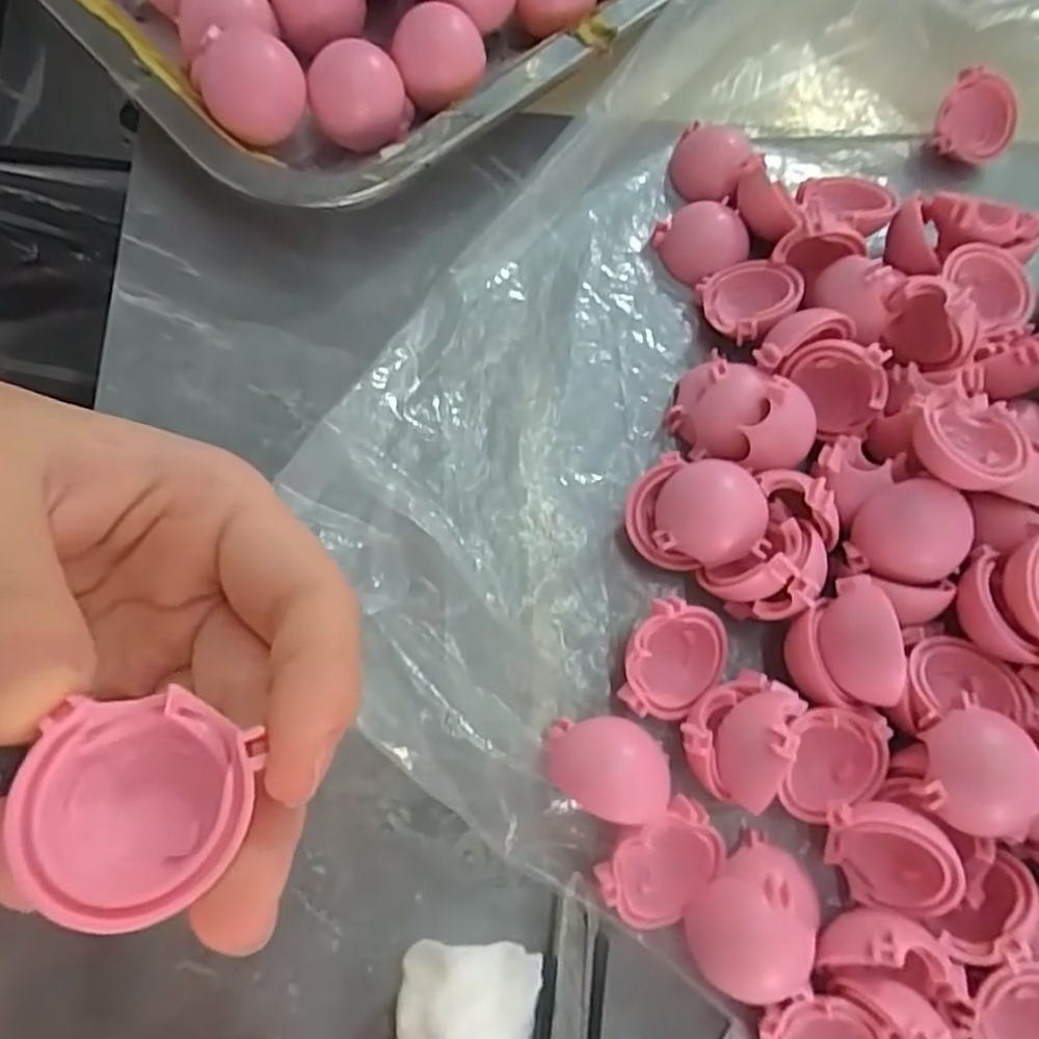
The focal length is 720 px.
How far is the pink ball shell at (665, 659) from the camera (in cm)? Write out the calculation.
Edges: (672, 597), (672, 721)
Actual size: about 3.2 cm
Size in pixels = 721 - 597 = 124 px
Depth = focal length * actual size / size in pixels = 720 * 3.2 / 124 = 18.6 cm
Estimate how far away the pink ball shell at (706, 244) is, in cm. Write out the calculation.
Edges: (660, 260), (742, 219)
Actual size: about 3.0 cm
Size in pixels = sqrt((742 - 660)^2 + (260 - 219)^2) = 92 px
Depth = focal length * actual size / size in pixels = 720 * 3.0 / 92 = 23.5 cm
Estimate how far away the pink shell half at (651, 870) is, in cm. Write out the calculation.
Edges: (705, 811), (618, 916)
Actual size: about 3.2 cm
Size in pixels = sqrt((705 - 618)^2 + (916 - 811)^2) = 136 px
Depth = focal length * actual size / size in pixels = 720 * 3.2 / 136 = 16.9 cm
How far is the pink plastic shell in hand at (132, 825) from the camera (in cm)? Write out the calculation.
Edges: (8, 808), (254, 808)
Actual size: about 3.4 cm
Size in pixels = 254 - 8 = 246 px
Depth = focal length * actual size / size in pixels = 720 * 3.4 / 246 = 10.0 cm
